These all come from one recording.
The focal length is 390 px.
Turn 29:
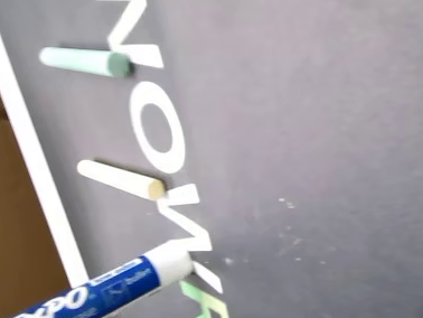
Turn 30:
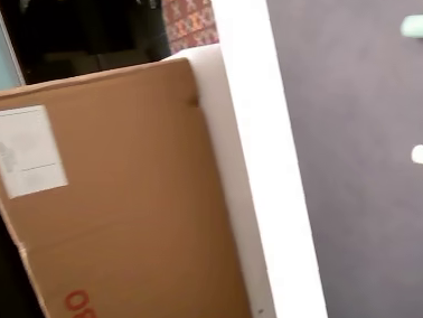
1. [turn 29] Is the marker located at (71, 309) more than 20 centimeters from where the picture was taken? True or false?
false
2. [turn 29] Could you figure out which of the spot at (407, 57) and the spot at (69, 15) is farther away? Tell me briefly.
The more distant is the spot at (69, 15).
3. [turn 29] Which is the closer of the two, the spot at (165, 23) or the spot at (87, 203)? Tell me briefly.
Looks like the spot at (165, 23).
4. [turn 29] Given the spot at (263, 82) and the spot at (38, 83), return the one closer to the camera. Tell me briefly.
The spot at (263, 82) is nearer the lens.
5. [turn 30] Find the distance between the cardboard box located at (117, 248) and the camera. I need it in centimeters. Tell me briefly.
Close to 42.9 centimeters.
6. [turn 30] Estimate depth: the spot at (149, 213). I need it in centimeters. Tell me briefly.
44.1 centimeters, roughly.
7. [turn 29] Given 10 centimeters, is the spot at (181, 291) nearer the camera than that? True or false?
false
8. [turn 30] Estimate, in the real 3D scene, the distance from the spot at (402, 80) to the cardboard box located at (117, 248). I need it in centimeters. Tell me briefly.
About 33.8 centimeters apart.
